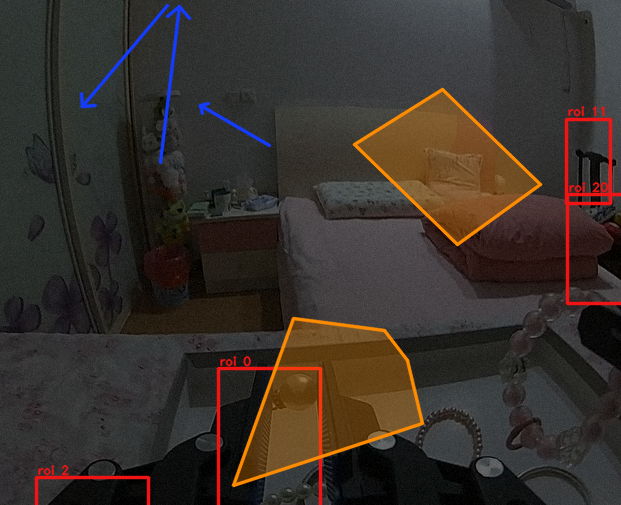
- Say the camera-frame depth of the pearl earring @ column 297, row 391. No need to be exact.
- 12cm
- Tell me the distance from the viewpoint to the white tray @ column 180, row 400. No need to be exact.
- 22cm
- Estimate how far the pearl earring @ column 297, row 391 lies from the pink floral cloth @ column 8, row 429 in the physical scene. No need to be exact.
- 27cm
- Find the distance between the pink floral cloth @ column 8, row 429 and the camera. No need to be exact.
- 18cm
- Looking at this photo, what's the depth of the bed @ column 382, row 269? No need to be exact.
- 121cm
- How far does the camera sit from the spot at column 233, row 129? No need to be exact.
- 200cm
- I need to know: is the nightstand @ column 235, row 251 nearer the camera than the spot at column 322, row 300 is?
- no
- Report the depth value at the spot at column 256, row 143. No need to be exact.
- 205cm
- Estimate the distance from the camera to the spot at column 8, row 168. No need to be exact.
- 82cm
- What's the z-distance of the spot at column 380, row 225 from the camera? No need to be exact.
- 164cm
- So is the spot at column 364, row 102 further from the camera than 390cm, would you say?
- no
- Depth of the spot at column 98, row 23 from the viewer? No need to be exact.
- 129cm
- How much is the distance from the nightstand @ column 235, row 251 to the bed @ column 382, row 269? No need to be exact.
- 95cm
